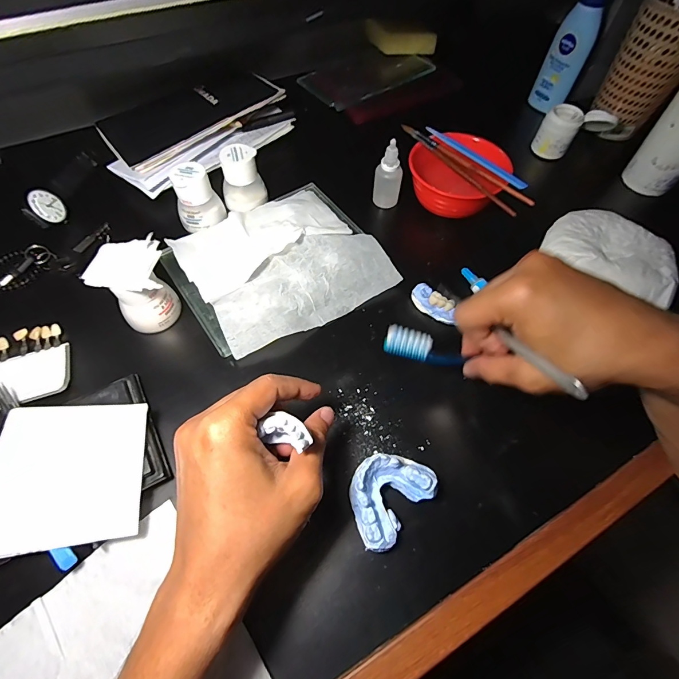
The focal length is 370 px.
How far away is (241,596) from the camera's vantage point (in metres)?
0.184

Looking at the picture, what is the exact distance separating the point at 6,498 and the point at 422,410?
1.027 feet

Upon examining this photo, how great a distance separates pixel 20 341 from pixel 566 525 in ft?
1.593

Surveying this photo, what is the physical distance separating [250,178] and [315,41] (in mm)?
310

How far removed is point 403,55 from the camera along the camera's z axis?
0.592m

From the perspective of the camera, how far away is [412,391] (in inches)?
12.74

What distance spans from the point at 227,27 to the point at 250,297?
1.269 feet

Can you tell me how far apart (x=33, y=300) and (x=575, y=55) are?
70.5cm

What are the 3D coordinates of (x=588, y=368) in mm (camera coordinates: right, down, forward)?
(149, 17, 218)

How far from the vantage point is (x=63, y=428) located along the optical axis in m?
0.271

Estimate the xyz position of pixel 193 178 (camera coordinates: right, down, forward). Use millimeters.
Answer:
(-148, -162, 369)

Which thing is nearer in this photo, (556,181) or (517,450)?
(517,450)

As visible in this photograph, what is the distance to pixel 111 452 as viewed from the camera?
0.268 meters

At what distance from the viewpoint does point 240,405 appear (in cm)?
20.9

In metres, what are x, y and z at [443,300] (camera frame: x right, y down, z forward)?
(0.098, -0.037, 0.346)

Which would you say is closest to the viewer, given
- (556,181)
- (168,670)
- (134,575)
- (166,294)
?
(168,670)

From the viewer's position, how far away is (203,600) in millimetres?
179

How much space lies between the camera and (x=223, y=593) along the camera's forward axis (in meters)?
0.181

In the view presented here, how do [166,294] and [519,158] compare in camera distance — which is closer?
[166,294]

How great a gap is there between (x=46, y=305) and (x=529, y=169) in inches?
23.95

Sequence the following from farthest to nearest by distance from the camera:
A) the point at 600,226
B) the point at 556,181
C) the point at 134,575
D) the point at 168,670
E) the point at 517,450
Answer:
the point at 556,181
the point at 600,226
the point at 517,450
the point at 134,575
the point at 168,670

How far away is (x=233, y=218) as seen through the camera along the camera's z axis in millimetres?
389

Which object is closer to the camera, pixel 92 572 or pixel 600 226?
pixel 92 572
